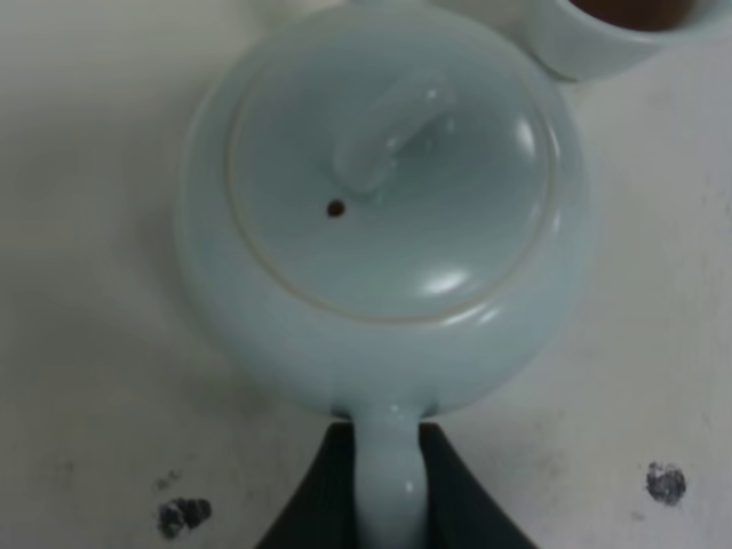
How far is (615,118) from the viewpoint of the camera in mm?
191

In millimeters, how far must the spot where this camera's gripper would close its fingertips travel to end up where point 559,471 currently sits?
59

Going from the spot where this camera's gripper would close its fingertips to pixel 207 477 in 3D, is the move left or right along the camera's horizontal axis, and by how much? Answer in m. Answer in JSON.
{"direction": "left", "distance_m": 0.040}

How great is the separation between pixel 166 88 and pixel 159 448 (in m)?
0.092

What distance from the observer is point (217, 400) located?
0.161m

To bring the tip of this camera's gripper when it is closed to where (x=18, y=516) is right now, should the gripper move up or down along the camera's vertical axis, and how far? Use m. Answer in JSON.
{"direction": "down", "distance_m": 0.021}

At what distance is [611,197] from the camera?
0.606 ft

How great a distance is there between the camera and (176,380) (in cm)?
16.2

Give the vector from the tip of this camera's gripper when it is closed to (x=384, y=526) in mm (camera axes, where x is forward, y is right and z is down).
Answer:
(-32, -2, 3)

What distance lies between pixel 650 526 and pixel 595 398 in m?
0.031

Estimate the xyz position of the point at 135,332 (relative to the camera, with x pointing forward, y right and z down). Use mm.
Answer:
(164, -56, 12)

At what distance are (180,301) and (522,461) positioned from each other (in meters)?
0.089

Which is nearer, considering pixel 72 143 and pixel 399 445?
pixel 399 445

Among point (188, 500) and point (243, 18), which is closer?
point (188, 500)

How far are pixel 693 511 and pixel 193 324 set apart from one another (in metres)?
0.125

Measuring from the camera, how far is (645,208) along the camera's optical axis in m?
0.185

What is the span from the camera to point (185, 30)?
0.187m

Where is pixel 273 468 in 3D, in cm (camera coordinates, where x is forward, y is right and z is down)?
(15.8, -2.2, 4.3)

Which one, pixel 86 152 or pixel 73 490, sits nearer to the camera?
pixel 73 490

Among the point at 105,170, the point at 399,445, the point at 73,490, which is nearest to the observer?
the point at 399,445

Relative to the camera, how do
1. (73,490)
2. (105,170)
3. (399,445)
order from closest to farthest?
(399,445) < (73,490) < (105,170)

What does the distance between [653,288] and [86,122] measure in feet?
0.493

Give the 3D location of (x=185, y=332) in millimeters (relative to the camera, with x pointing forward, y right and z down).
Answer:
(165, -44, 13)

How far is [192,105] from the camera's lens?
0.594ft

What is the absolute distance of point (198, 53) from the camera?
18.6 centimetres

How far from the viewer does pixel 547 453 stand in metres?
0.164

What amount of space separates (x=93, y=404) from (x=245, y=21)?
4.22 inches
